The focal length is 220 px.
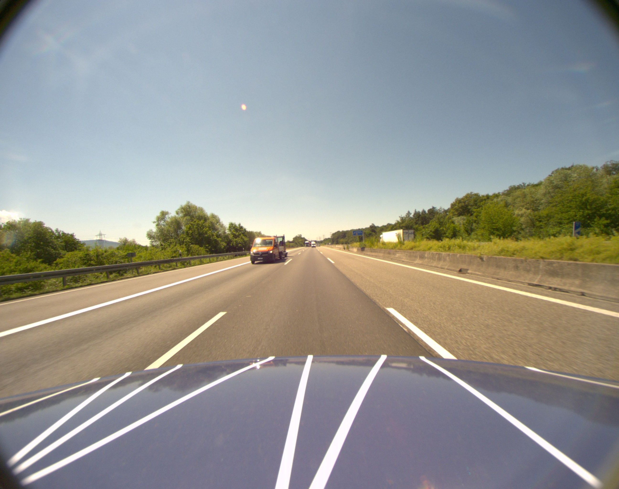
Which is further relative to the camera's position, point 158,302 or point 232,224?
point 232,224

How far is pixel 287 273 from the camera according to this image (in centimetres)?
1256

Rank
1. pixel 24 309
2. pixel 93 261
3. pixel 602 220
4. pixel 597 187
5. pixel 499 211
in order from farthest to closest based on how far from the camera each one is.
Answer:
pixel 499 211 > pixel 597 187 > pixel 602 220 > pixel 93 261 > pixel 24 309

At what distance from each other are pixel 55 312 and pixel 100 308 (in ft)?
3.38

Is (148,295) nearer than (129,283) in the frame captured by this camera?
Yes

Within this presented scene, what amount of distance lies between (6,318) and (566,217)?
42.9 meters

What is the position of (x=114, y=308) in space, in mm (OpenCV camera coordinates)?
(-5688, 1768, 6285)

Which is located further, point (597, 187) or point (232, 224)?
point (232, 224)

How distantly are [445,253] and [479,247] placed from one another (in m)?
1.95

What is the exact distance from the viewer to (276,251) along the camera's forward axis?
64.5 ft

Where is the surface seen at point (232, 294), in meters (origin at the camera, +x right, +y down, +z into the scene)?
(-2.66, 1.63, 7.44)

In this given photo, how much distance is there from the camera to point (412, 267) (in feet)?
42.2

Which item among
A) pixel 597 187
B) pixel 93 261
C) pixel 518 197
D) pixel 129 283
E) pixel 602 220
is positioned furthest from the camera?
pixel 518 197

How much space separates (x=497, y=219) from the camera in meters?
34.9

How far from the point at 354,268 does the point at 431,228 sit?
4766 cm

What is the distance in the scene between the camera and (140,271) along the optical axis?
15924 mm

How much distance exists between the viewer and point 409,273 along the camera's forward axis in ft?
35.1

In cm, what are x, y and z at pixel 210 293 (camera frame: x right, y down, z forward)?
(-363, 167, 784)

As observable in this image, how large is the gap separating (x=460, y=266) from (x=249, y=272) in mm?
11236

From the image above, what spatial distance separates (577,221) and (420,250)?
69.5ft

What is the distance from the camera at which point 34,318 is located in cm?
559

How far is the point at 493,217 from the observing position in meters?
35.0

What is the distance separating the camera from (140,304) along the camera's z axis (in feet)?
21.6
